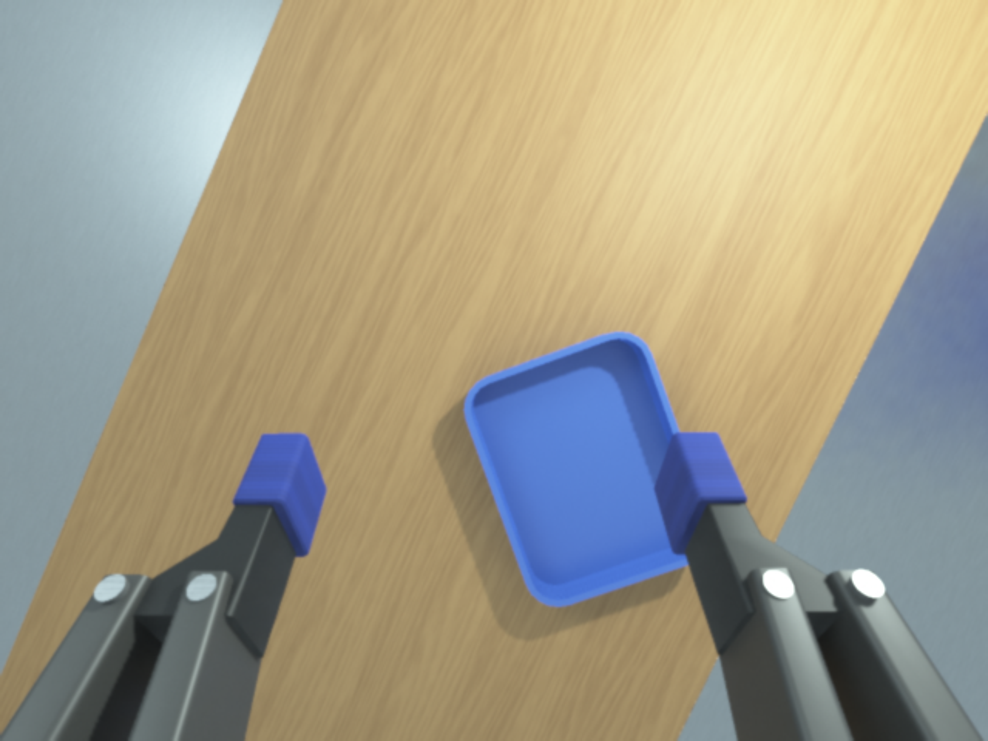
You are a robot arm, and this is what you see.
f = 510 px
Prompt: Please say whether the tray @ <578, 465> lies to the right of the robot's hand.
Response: Yes

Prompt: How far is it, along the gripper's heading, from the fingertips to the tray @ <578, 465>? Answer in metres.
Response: Looks like 0.204 m.

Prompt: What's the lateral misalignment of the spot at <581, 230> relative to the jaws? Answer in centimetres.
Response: From here, 7.8 cm right.

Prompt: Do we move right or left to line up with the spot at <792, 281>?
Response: Right, that's it.

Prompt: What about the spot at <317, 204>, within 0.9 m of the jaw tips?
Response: Yes

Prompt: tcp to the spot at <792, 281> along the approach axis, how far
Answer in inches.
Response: 11.8 in in the pointing direction.

